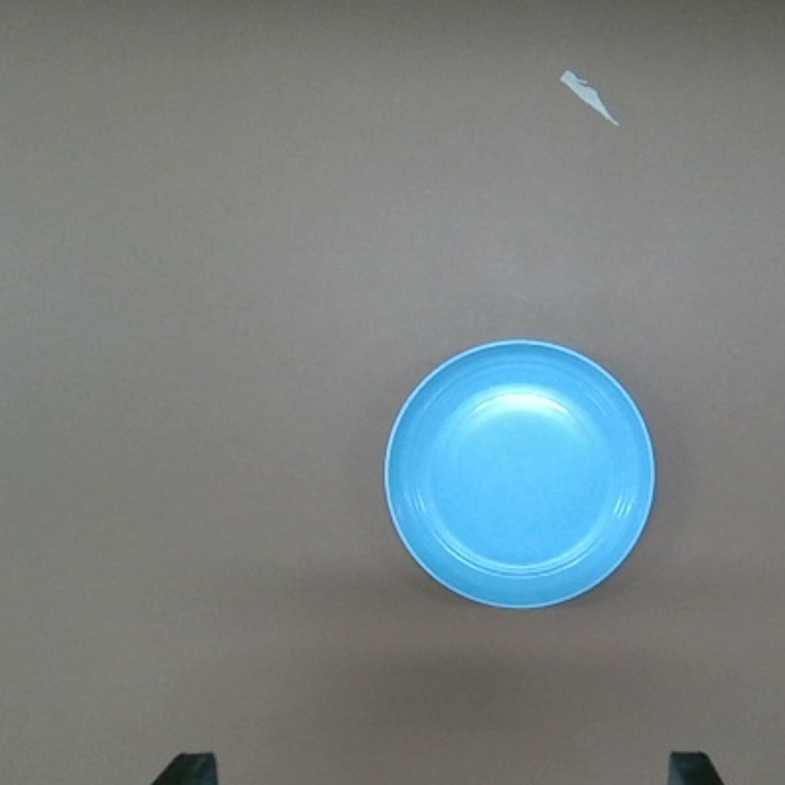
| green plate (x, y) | no green plate in view |
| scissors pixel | not in this picture |
